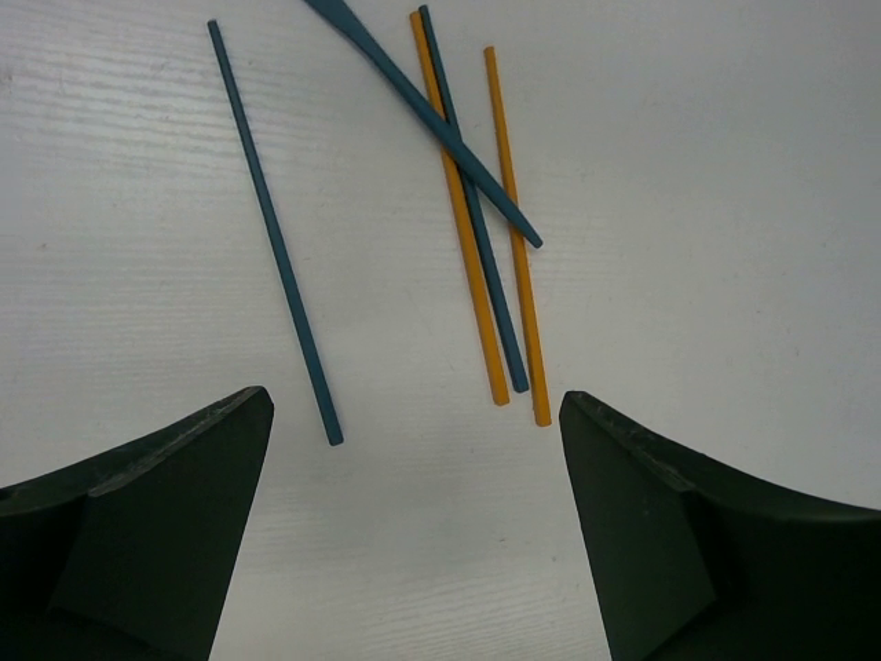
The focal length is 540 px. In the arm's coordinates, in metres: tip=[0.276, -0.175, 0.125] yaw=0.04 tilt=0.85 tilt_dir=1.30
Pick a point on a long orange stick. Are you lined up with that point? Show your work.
Long orange stick: at (518, 247)
Spot straight below the gripper: (347, 357)
Gap right in the picture ~ 0.083 m
Gap up in the picture ~ 0.053 m
Picture right, in the arm's axes = (cos(yaw), sin(yaw)) = (cos(0.04), sin(0.04)) = (0.999, 0.040)
Picture up, in the arm's axes = (-sin(yaw), cos(yaw)) = (-0.040, 0.999)
Move = gap right * picture right + gap up * picture up = 0.083 * (0.999, 0.040) + 0.053 * (-0.040, 0.999) = (0.081, 0.056) m
Target = tip + move = (0.276, -0.175) + (0.081, 0.056) = (0.357, -0.119) m
Length of the move = sqrt(0.081**2 + 0.056**2) = 0.098 m
Lined up (within 0.02 m)? 0.098 >= 0.02, so no
